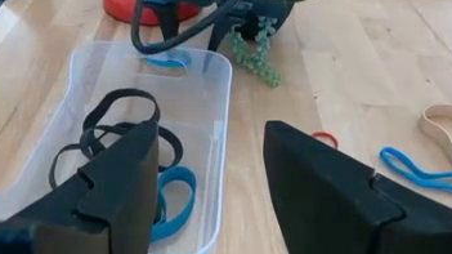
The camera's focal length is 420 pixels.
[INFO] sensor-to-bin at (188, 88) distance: 45 centimeters
